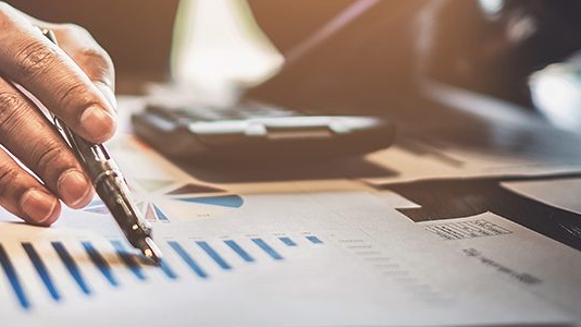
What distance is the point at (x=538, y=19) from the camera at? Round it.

79cm

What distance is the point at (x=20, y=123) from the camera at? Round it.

48cm

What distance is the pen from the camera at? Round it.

45cm

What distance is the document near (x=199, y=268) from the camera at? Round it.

41cm

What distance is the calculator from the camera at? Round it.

57cm

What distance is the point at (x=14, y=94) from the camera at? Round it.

50cm

